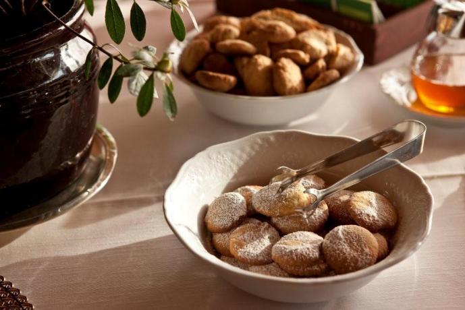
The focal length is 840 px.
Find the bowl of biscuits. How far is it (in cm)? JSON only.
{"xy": [285, 235], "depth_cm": 69.9}
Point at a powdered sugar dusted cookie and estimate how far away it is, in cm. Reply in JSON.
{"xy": [300, 254], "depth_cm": 65.8}
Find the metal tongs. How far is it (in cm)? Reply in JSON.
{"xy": [355, 151], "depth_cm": 75.7}
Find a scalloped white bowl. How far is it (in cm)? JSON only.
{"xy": [258, 171], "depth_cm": 80.1}
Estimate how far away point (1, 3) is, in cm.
71.8
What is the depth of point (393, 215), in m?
0.717
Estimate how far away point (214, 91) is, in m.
0.908
